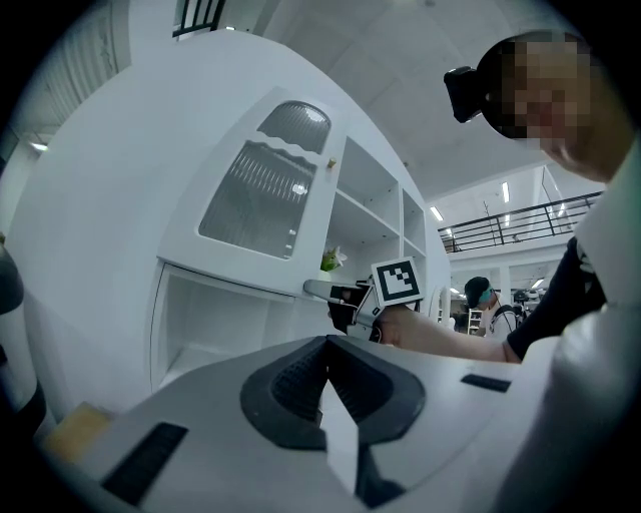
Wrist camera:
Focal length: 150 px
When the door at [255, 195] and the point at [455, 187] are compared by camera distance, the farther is the point at [455, 187].
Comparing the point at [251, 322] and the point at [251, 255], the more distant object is the point at [251, 322].
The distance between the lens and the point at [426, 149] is 3371 mm.
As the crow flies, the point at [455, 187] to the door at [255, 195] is 6350 mm.
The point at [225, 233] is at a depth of 248 mm.
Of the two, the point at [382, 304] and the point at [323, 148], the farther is the point at [323, 148].
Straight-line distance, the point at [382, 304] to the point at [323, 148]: 445 mm.
